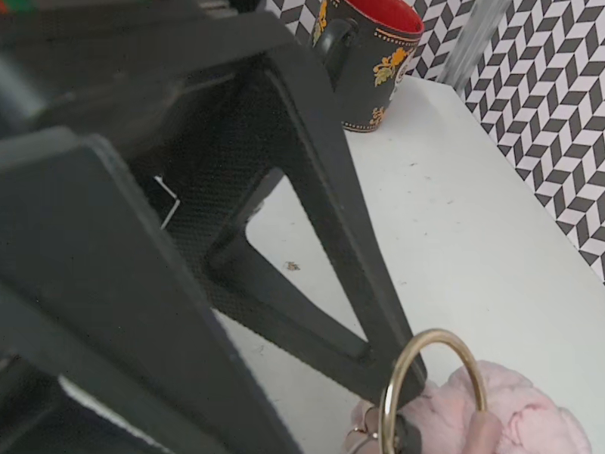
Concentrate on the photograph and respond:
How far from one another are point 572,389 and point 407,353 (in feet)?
1.245

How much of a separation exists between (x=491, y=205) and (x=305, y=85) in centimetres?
52.0

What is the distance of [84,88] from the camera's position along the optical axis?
0.075m

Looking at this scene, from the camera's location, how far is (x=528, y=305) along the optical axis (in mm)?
472

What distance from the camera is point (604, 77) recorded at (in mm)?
544

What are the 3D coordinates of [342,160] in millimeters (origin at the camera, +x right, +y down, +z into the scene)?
(11, -14, 117)

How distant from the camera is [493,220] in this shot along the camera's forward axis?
557mm

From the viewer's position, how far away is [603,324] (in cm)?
49.2

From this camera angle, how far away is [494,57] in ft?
2.260

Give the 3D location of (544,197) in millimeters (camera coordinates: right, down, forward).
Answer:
(317, -36, 617)

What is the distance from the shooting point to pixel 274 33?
0.115 metres

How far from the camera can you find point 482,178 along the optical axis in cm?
62.1

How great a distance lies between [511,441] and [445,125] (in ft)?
2.009

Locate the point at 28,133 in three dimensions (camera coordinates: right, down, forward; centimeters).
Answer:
(-3.2, -1.0, 6.8)

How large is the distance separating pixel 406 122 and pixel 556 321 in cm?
29.5

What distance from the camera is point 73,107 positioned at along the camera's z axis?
0.073 metres
